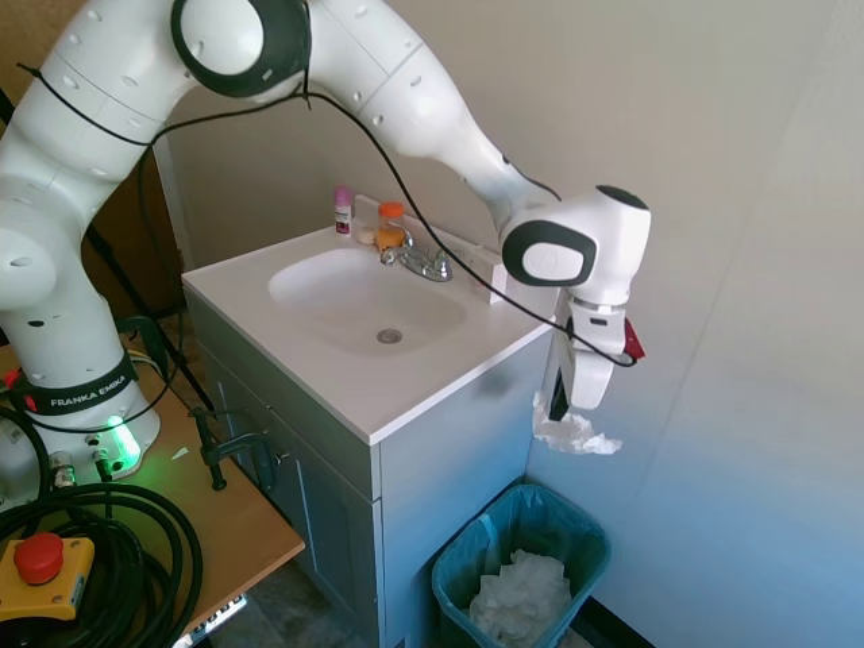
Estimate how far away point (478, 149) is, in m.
0.667
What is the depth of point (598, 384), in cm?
65.0
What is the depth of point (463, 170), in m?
0.680
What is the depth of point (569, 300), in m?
0.679
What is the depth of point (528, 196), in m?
0.694
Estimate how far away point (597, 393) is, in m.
0.655
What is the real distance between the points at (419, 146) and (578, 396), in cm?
35.3
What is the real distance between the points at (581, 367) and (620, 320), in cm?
8.1
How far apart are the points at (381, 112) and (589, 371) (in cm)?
38.1
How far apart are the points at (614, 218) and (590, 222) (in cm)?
2.7
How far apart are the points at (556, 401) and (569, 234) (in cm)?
26.9
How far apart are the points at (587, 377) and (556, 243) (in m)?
0.170
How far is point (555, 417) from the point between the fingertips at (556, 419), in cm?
1.2
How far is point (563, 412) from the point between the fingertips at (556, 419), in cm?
2.5
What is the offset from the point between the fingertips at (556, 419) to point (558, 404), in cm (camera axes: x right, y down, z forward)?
-0.5, -2.7, -2.9
